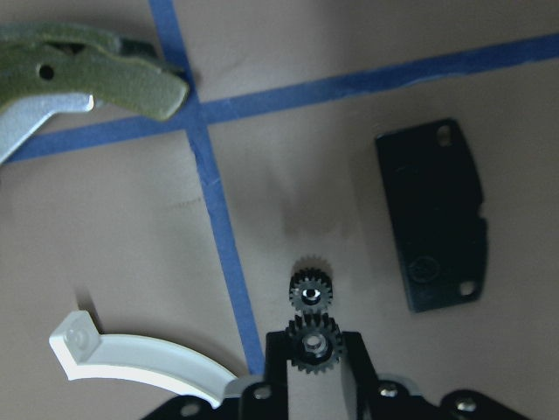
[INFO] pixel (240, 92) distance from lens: 0.178 m
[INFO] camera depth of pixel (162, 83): 0.160 m
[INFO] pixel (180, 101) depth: 0.164 m
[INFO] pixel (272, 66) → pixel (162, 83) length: 0.047 m
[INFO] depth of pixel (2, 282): 0.213 m
